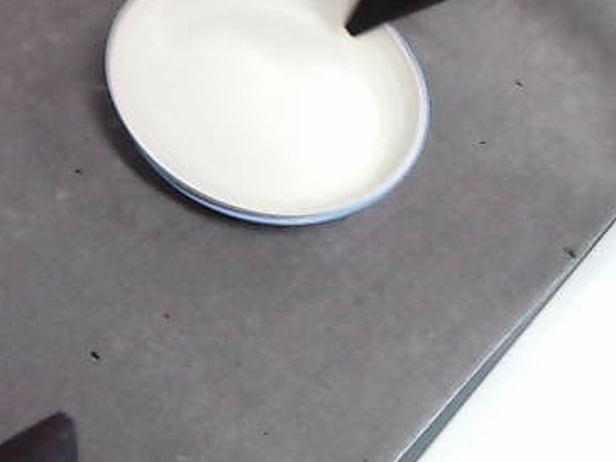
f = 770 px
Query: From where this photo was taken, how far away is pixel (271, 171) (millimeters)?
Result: 505 mm.
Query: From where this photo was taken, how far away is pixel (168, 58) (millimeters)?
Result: 534 mm.
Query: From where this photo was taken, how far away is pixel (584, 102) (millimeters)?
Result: 629 mm.
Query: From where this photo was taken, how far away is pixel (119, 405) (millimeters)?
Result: 408 mm.
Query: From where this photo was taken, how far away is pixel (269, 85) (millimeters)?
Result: 547 mm.
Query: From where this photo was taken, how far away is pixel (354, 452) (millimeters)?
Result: 420 mm.
